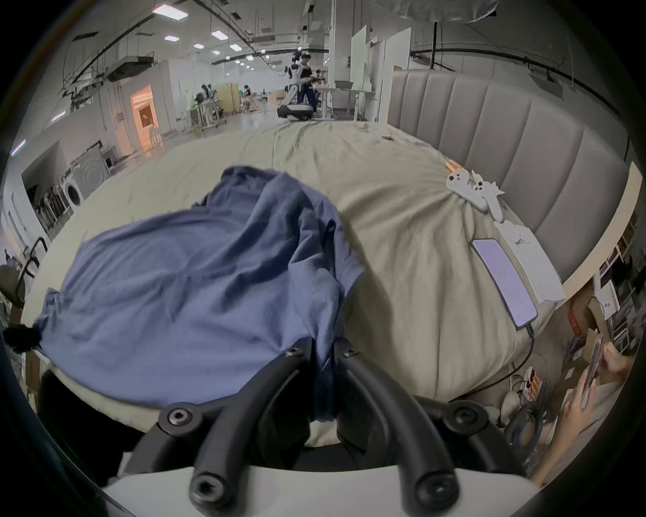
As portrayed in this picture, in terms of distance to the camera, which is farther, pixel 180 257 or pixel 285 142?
pixel 285 142

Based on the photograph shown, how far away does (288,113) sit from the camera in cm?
297.1

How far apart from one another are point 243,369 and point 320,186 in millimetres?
317

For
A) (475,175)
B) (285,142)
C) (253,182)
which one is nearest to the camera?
(253,182)

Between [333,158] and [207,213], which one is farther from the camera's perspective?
[333,158]

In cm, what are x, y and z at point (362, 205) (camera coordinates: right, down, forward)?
(6.4, -8.7, 30.0)

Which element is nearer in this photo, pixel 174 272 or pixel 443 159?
pixel 174 272

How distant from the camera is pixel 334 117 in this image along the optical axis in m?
3.496

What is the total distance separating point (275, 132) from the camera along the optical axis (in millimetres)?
661

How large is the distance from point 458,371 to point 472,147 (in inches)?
25.54

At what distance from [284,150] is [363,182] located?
28.1 cm

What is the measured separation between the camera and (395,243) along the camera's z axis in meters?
0.246

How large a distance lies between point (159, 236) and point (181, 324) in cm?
16.8

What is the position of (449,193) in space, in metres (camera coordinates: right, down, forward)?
(0.291, -0.150, 0.361)

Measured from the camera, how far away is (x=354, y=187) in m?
0.341

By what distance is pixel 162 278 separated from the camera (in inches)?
6.50

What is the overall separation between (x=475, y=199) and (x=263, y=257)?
1.487 feet

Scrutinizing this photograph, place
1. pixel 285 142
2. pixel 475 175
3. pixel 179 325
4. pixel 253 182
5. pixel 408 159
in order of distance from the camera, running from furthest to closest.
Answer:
1. pixel 285 142
2. pixel 408 159
3. pixel 475 175
4. pixel 253 182
5. pixel 179 325

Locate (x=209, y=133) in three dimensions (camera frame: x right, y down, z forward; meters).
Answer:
(-2.596, -2.845, 3.238)

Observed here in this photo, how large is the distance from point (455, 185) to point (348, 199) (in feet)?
0.957

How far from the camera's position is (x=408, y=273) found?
21.4cm

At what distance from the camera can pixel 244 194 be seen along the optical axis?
10.29 inches

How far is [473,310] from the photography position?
0.582ft
